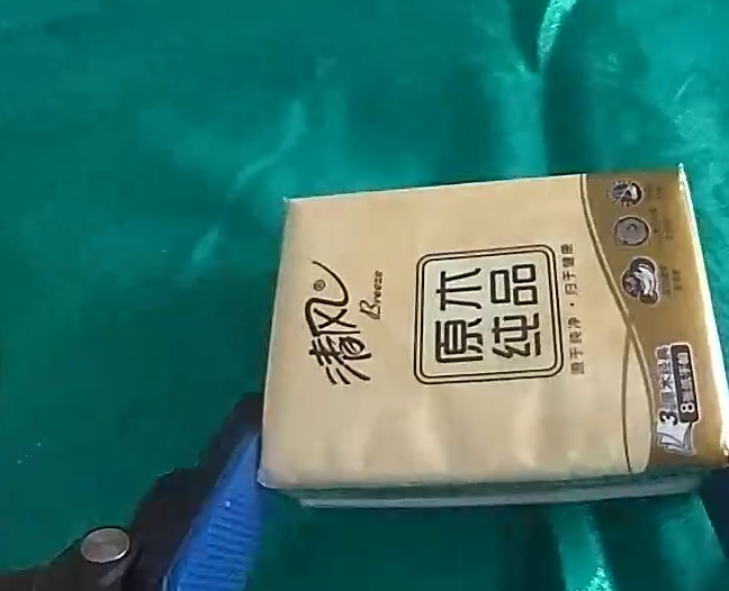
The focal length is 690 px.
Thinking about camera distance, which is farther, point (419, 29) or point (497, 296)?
point (419, 29)

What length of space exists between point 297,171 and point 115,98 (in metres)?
0.07

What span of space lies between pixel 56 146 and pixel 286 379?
117mm

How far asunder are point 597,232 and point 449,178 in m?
0.05

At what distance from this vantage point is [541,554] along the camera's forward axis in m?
0.12

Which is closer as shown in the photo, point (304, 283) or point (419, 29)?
point (304, 283)

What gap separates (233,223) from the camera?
6.15 inches

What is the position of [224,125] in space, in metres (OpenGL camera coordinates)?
(-0.036, 0.042, -0.169)

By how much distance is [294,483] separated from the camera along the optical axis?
10.2cm

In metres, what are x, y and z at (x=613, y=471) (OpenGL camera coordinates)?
(0.033, -0.025, -0.089)

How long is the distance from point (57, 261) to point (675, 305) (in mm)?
141

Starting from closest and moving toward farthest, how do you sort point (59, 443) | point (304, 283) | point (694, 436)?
point (694, 436)
point (304, 283)
point (59, 443)

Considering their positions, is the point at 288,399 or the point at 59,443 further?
the point at 59,443

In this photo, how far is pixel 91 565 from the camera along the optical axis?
0.08m

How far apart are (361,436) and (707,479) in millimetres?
52

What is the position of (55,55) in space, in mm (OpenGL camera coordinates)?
(-102, 73, -198)

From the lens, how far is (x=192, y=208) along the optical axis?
0.16 metres

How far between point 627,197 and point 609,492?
0.156ft

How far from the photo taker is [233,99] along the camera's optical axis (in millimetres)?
172

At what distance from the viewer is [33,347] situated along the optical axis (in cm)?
15.6

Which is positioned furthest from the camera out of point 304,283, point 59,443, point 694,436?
point 59,443

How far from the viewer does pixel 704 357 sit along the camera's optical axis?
0.09m

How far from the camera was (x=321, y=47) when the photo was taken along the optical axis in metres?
0.17
